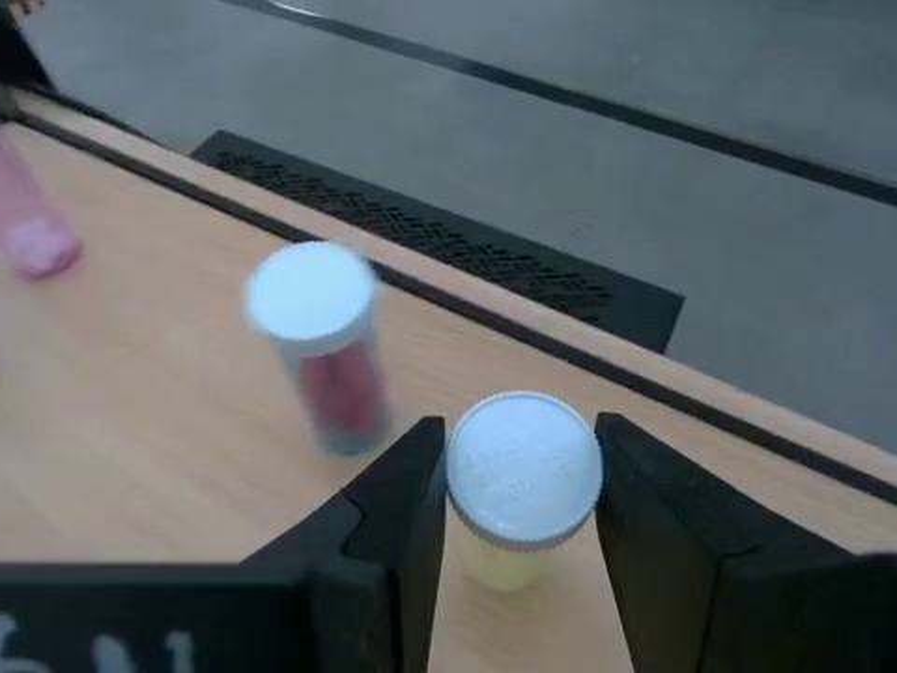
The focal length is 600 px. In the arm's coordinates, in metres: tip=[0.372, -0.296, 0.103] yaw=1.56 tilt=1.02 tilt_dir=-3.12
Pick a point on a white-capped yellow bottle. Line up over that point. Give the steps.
White-capped yellow bottle: pixel (526, 457)
Where the gripper would land: (513, 441)
Gap right in the image ~ 0.002 m
Gap up in the image ~ -0.008 m
Image right, in the arm's axes = (cos(yaw), sin(yaw)) = (cos(1.56), sin(1.56)) = (0.011, 1.000)
Image up, in the arm's axes = (-sin(yaw), cos(yaw)) = (-1.000, 0.011)
Move = gap right * image right + gap up * image up = 0.002 * (0.011, 1.000) + (-0.008) * (-1.000, 0.011) = (0.008, 0.002) m
Goal = tip + move = (0.372, -0.296) + (0.008, 0.002) = (0.380, -0.294) m
Length of the move = sqrt(0.008**2 + 0.002**2) = 0.008 m
Lined up before moving (within 0.02 m)? 0.008 < 0.02, so yes
